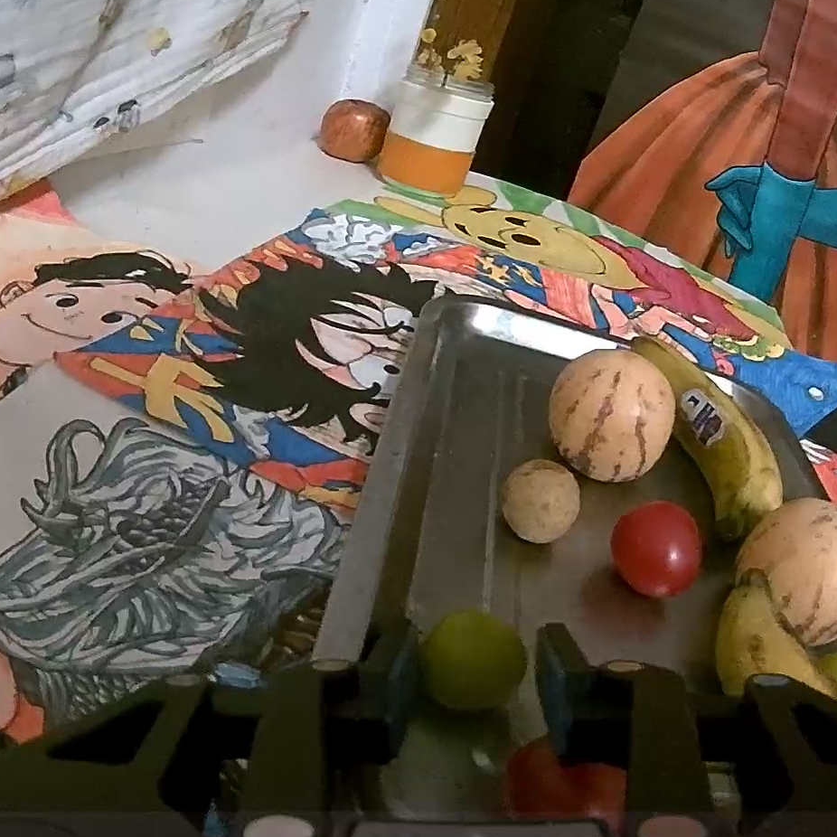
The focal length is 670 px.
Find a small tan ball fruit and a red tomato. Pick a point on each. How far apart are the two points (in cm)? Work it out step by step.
Small tan ball fruit: at (539, 502), depth ≈ 22.0 cm
Red tomato: at (654, 549), depth ≈ 21.5 cm
Offset across the image ≈ 4.1 cm
Depth offset = 22.0 − 21.5 = 0.5 cm
Distance = √(offset across the image² + depth offset²) = √(4.1² + 0.5²) = 4.1 cm
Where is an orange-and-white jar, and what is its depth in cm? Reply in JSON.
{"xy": [437, 131], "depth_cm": 50.9}
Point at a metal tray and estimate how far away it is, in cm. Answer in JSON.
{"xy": [460, 429], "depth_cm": 27.0}
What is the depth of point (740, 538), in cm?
25.8
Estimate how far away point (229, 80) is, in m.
0.425
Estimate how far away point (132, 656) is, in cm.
14.4
